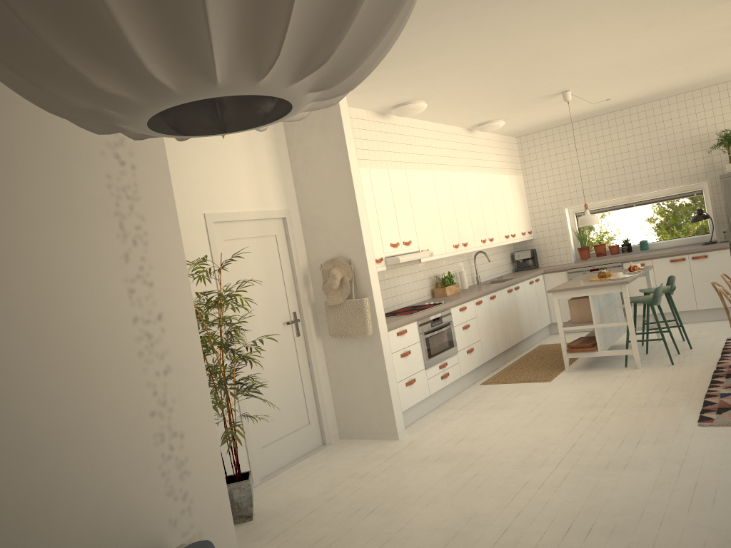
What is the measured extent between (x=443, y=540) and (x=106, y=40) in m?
3.24

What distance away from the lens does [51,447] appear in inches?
67.2

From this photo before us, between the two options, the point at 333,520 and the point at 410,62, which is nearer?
the point at 333,520

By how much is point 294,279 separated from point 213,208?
3.30 feet

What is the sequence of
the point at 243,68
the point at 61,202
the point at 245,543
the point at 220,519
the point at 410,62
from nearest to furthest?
1. the point at 243,68
2. the point at 61,202
3. the point at 220,519
4. the point at 245,543
5. the point at 410,62

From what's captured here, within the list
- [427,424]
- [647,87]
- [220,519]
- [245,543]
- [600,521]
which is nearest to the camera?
[220,519]

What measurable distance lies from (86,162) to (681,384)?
199 inches

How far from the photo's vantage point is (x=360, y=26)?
61 cm

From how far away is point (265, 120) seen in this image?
811 mm

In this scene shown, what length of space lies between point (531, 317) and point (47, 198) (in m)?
7.20

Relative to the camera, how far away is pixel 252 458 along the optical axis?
464 centimetres

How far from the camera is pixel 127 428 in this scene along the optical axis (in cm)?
190

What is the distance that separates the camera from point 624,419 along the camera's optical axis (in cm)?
469

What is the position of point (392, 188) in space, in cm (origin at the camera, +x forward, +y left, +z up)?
(620, -26, 79)

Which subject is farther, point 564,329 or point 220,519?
point 564,329

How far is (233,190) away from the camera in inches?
192

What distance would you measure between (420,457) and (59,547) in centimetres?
326

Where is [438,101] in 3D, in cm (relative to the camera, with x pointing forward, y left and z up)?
(620, -72, 164)

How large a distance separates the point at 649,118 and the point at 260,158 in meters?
5.75

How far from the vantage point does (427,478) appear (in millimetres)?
4196

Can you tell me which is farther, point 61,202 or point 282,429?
point 282,429

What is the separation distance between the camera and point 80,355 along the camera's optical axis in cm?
181

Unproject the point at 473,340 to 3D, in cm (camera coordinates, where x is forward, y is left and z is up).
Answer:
(672, -115, -75)
